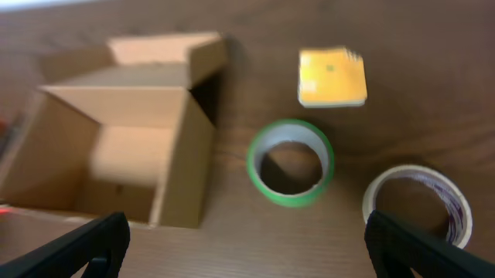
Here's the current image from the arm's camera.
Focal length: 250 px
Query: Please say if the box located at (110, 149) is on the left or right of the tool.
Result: The lateral correction needed for the box located at (110, 149) is to the left.
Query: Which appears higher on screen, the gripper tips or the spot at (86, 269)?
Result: The gripper tips are higher in the photo.
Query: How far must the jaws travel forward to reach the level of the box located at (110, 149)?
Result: In the pointing direction, the distance still to close between the jaws and the box located at (110, 149) is 0.248 meters.
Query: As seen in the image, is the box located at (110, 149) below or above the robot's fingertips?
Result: The box located at (110, 149) appears above the robot's fingertips in the image.
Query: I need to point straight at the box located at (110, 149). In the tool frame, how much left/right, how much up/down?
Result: To line the gripper up with the box located at (110, 149) in its own frame, it should move 0.196 meters left and 0.094 meters down.
